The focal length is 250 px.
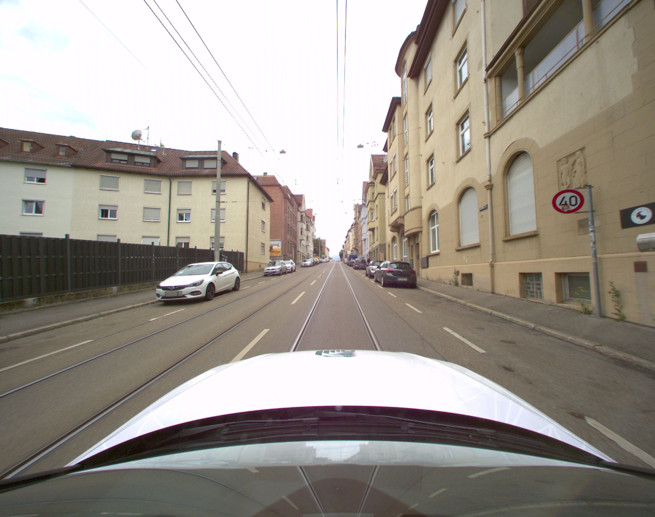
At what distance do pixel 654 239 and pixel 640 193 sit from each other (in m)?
0.98

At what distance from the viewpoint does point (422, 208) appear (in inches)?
677

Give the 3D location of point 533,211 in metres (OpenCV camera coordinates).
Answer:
(6.28, -1.40, 7.63)

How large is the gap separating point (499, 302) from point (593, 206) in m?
3.36

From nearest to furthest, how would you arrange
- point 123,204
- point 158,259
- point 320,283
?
point 158,259 → point 320,283 → point 123,204

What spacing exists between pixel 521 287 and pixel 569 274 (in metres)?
1.61

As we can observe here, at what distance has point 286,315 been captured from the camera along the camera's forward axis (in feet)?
22.1

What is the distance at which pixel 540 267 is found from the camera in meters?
7.11

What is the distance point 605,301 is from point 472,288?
206 inches

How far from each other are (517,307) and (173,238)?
2748 cm

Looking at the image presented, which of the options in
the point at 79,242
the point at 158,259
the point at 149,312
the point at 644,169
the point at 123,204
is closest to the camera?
the point at 644,169

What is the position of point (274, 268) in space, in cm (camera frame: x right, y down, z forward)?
(-525, 101, 2218)

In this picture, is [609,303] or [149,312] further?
[149,312]

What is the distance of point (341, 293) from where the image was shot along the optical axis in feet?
35.5

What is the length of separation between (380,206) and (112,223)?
30.1 meters

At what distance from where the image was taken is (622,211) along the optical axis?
514 cm

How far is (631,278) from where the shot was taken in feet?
16.2

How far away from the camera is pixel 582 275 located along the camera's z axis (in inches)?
236

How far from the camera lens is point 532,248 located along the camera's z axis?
750 centimetres

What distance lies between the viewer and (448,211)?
518 inches

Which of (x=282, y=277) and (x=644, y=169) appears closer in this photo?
(x=644, y=169)

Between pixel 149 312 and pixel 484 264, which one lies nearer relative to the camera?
pixel 149 312

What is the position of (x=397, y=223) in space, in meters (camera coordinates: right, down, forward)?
(5.91, -3.00, 22.17)
